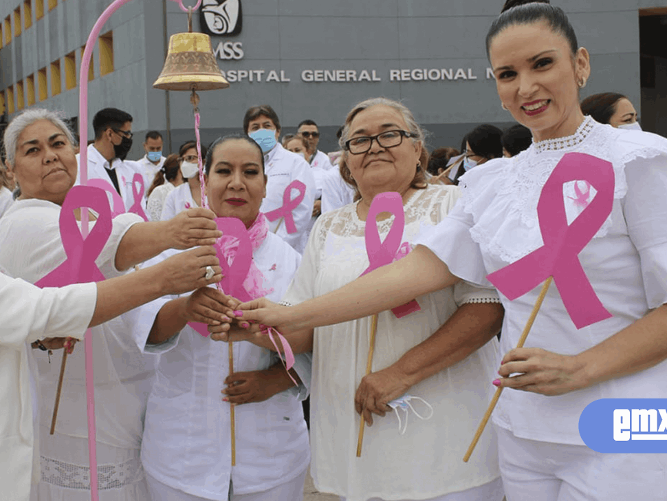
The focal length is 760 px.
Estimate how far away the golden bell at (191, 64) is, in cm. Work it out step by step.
Endpoints: (153, 84), (229, 84)
Real size ≈ 26.3 cm
Size in pixels = 229 − 153 = 76 px
Distance = focal length × real size ÷ size in pixels = 760 × 26.3 ÷ 76 = 263.0 cm
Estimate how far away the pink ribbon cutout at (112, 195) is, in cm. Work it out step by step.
Endpoints: (94, 178), (123, 213)
Real size ≈ 19.5 cm
Size in pixels = √((123 − 94)² + (213 − 178)²) = 45 px
Distance = focal length × real size ÷ size in pixels = 760 × 19.5 ÷ 45 = 329.3 cm
